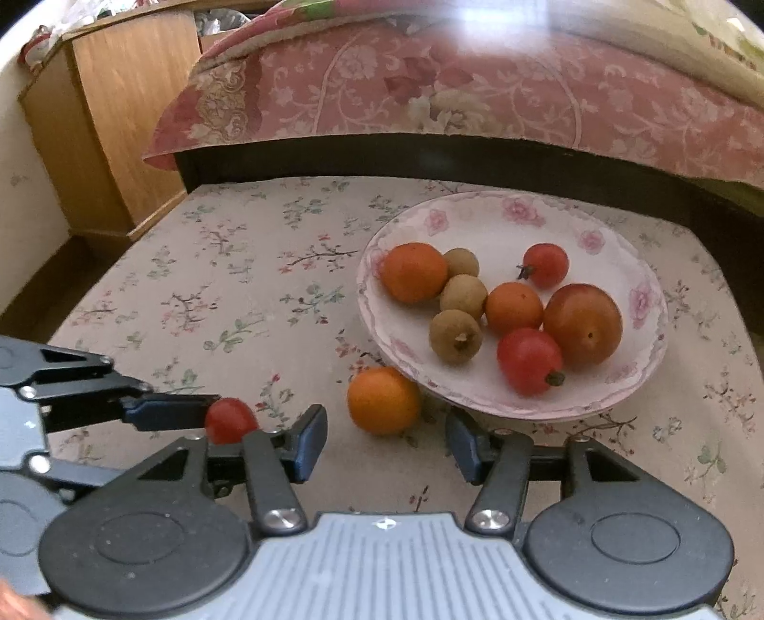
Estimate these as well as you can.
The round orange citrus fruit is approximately 0.034 m in width.
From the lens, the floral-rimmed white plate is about 0.131 m away.
